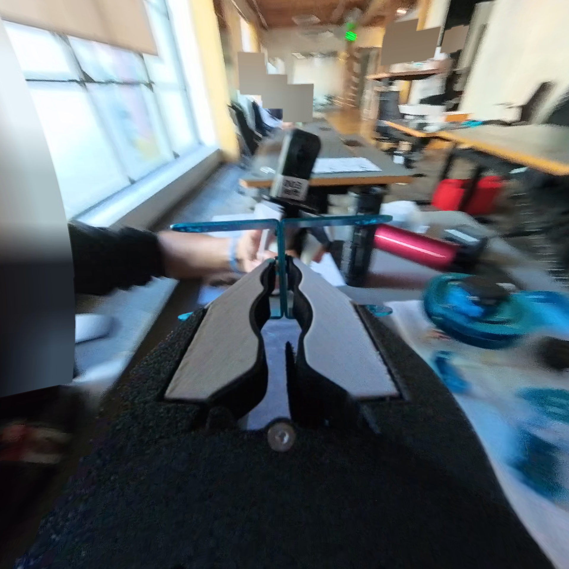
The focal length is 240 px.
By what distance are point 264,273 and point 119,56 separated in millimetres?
3764

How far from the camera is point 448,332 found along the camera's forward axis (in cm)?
31.2

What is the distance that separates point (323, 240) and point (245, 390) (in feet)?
0.597

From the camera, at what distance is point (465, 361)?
13.07 inches

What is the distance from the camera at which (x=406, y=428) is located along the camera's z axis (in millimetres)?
57

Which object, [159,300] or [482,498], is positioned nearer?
[482,498]

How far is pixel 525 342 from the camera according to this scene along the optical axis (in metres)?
0.349

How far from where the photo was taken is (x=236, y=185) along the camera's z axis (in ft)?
11.601

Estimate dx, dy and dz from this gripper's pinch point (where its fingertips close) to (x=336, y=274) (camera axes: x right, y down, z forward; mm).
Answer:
(112, -6, 355)

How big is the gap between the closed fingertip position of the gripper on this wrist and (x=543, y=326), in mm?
463

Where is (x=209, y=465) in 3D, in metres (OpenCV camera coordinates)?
(-0.015, 0.036, 0.047)

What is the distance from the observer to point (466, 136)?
5.358ft

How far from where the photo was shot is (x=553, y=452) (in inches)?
9.53

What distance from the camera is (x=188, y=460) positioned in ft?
0.157

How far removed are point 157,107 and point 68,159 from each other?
6.025ft

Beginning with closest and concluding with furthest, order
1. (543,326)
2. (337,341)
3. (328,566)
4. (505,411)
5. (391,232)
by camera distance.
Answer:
(328,566)
(337,341)
(505,411)
(543,326)
(391,232)

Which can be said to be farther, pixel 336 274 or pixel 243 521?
pixel 336 274

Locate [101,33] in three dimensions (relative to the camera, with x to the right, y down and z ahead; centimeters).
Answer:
(-148.3, -203.7, 193.4)

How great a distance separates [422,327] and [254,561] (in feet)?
1.359

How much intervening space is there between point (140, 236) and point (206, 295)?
162 millimetres

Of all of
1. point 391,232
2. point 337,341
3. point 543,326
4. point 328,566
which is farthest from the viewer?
point 391,232

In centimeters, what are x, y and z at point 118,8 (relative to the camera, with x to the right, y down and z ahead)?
(-148.0, -245.5, 212.3)

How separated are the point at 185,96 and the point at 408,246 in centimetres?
491.7

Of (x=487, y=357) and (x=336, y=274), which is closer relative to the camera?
(x=487, y=357)

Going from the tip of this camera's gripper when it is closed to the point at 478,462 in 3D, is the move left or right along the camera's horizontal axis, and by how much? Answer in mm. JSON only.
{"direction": "right", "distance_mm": 42}

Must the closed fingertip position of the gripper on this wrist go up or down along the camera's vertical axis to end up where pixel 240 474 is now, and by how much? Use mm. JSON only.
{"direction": "down", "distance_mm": 52}

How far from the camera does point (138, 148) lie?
2.796 meters
